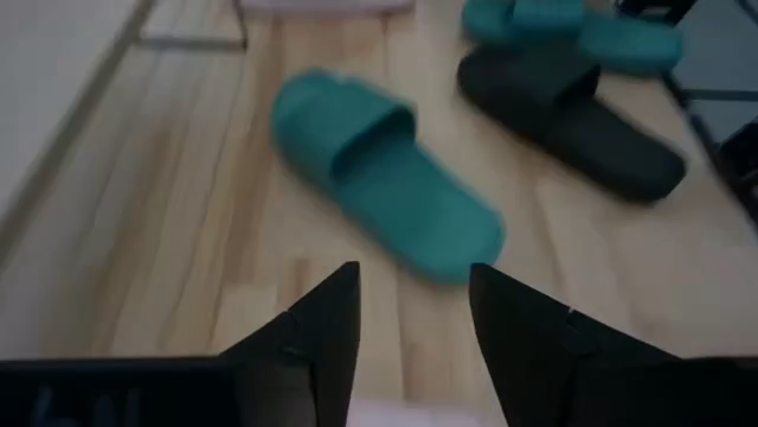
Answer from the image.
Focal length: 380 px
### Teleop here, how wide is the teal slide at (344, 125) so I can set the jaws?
My estimate is 3.4 inches.

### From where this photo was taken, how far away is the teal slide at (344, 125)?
Depth: 12.0 inches.

